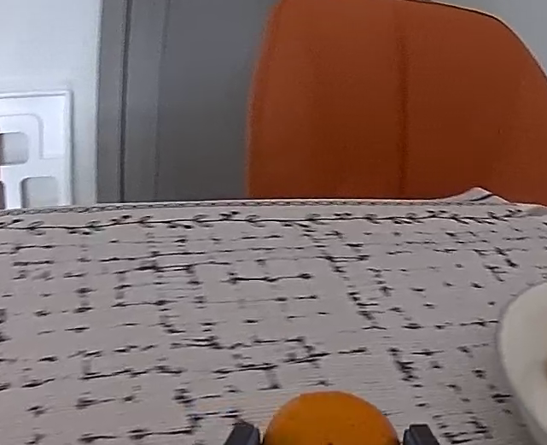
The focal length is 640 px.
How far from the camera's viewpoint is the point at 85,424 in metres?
0.250

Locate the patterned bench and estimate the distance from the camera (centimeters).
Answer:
(1, 334), 30.5 centimeters

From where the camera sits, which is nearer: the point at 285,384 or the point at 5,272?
the point at 285,384

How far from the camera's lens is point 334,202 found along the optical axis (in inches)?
20.05

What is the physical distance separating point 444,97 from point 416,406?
0.605 metres

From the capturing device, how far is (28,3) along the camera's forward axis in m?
1.456

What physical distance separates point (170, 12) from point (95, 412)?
4.765 feet

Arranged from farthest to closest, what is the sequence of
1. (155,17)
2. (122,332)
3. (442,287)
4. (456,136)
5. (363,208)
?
(155,17) → (456,136) → (363,208) → (442,287) → (122,332)

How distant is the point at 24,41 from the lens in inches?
58.75

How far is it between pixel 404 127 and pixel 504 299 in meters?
0.452

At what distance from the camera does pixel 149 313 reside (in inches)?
13.13

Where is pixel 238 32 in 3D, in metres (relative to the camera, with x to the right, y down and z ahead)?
(-0.098, -0.499, 1.625)

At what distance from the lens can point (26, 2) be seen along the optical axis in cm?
145.3

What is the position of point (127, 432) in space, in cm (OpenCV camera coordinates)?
(-6.2, 8.5, 24.9)

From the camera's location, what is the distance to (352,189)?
0.747 metres

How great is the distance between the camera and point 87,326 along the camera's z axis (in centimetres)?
31.8

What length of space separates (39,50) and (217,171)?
589 millimetres

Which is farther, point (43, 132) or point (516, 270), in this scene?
point (43, 132)
